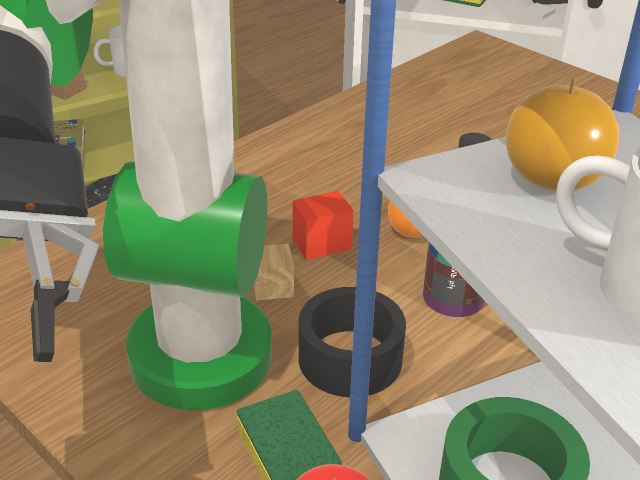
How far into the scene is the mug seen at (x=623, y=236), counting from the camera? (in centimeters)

The mug seen at (x=623, y=236) sits about 46.0 cm away.

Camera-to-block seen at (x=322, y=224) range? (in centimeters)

92.7 cm or so.

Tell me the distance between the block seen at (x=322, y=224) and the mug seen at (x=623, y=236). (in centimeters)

Somewhere around 49.3 cm.

